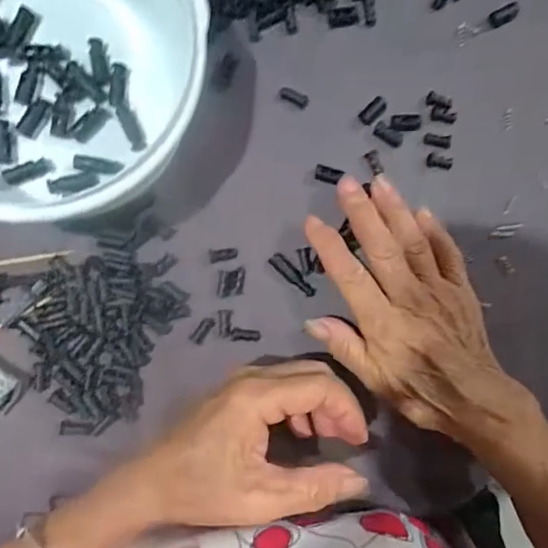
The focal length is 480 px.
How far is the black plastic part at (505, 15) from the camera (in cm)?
31.5
